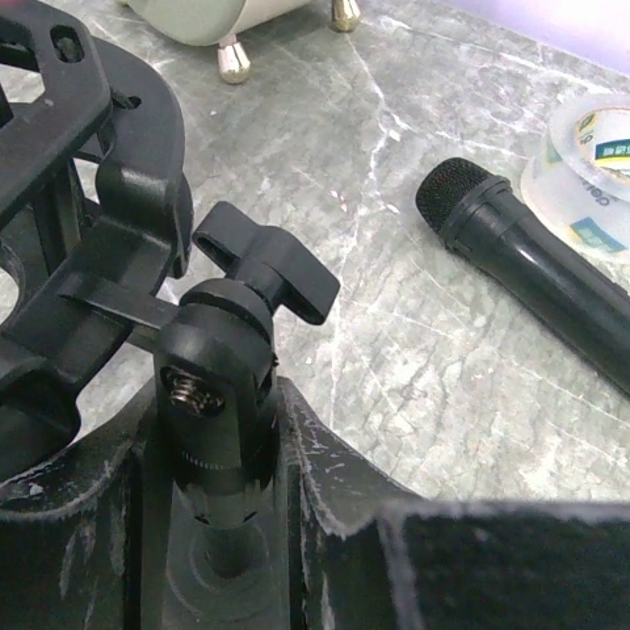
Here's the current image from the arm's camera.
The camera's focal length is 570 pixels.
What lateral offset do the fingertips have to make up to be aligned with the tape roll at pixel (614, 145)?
right by 9.8 inches

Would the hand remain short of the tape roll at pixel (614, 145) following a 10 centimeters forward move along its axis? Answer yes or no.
yes

